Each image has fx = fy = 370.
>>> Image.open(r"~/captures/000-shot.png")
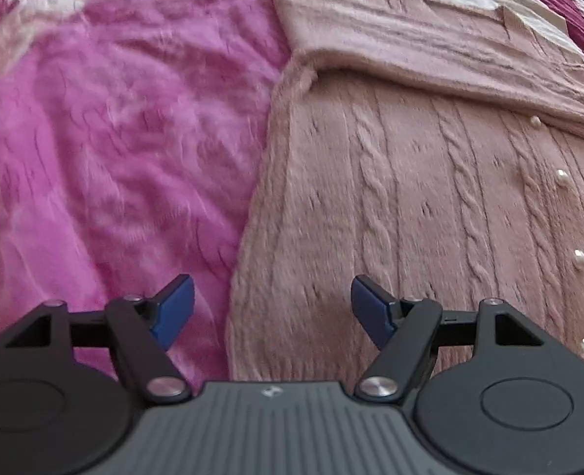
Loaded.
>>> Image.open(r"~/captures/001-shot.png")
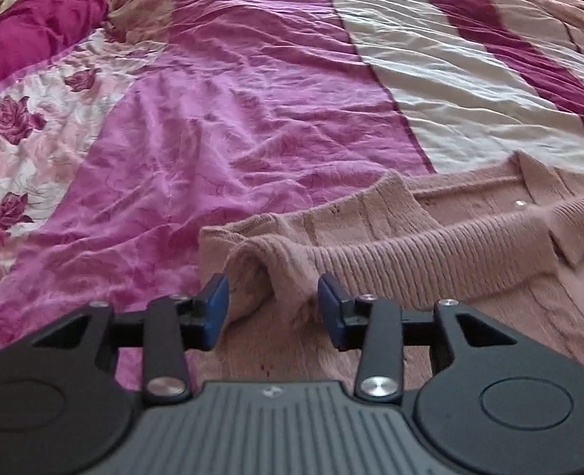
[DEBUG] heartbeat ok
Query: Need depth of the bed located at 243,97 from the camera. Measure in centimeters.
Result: Approx. 48.4 cm.
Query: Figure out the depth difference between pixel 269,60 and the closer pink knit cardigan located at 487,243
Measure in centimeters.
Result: Approx. 38.6 cm.
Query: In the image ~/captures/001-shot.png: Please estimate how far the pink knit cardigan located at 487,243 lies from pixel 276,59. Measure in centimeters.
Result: Approx. 52.6 cm.
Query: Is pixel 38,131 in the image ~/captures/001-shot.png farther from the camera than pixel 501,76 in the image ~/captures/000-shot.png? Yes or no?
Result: Yes.
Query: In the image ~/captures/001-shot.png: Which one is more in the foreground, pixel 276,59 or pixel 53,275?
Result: Pixel 53,275.
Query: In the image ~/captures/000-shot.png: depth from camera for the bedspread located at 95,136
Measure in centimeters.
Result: Approx. 20.1 cm.
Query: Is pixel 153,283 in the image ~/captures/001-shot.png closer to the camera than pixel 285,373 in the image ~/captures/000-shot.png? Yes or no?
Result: No.
